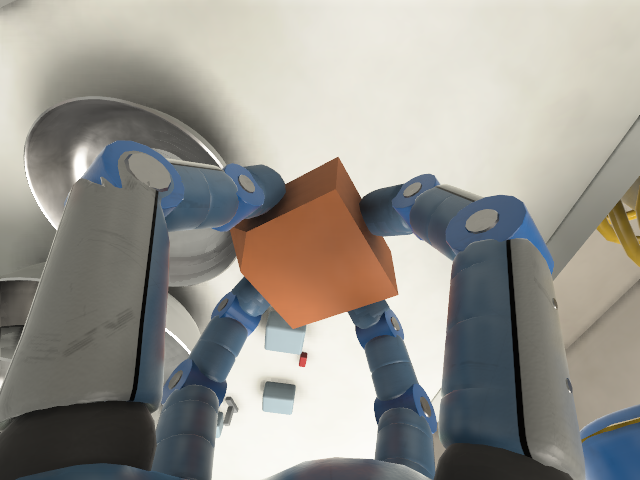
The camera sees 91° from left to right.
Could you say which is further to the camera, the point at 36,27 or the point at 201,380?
the point at 36,27

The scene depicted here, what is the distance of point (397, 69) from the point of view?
0.235m

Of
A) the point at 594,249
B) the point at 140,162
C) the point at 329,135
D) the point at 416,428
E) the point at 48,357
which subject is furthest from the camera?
the point at 594,249

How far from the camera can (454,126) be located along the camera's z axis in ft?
0.843

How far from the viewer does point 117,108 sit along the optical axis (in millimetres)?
240

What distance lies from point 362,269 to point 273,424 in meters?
0.599

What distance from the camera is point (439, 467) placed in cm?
4.5

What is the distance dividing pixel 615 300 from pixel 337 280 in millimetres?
1973

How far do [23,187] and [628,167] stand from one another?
568 millimetres

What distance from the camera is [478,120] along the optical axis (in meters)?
0.253

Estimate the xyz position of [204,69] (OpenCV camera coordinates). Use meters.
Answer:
(-0.090, -0.133, 0.244)

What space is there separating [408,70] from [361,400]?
49.1cm

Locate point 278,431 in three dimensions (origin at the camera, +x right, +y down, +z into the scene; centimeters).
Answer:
(-8.2, 37.7, 61.4)

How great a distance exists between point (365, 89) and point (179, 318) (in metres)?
0.294

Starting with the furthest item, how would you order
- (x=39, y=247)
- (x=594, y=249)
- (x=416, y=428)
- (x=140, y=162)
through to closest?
(x=594, y=249)
(x=39, y=247)
(x=416, y=428)
(x=140, y=162)

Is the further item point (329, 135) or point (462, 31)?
point (329, 135)

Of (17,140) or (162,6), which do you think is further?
(17,140)

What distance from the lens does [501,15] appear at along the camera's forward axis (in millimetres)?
213

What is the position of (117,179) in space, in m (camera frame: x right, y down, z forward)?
(-0.039, -0.012, 0.060)

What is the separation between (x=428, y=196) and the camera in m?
0.092

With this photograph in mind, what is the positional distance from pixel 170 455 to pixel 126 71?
0.904 feet

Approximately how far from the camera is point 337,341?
0.434 m

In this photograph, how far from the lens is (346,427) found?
1.919 feet
